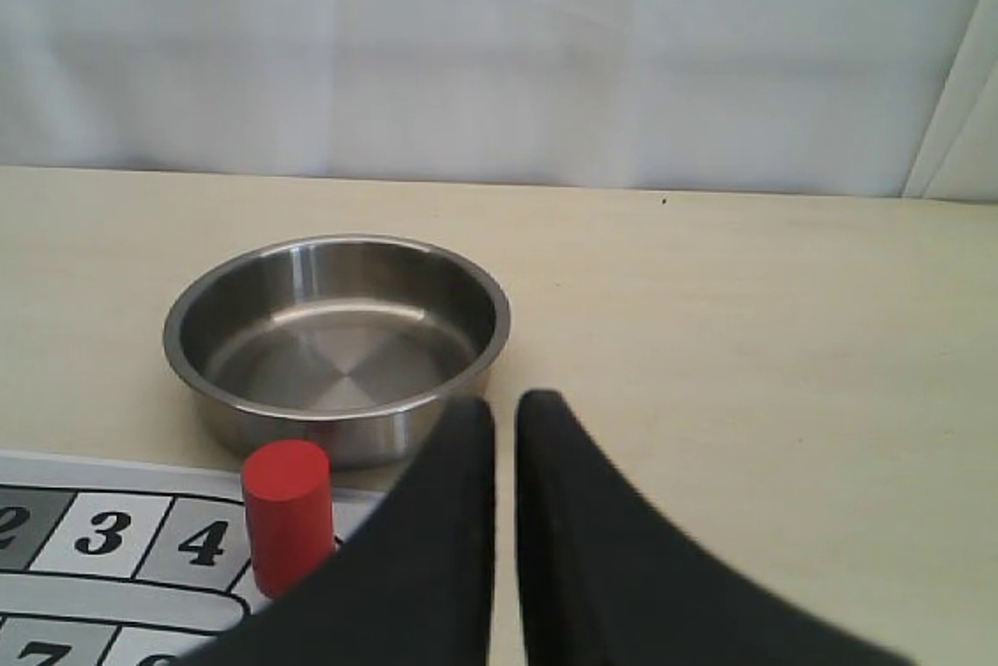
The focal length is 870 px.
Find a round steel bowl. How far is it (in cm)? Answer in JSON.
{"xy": [332, 341], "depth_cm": 51.0}
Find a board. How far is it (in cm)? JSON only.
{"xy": [66, 576], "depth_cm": 36.2}
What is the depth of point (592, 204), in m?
0.69
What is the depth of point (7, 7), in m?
0.66
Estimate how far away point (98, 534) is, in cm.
38.1
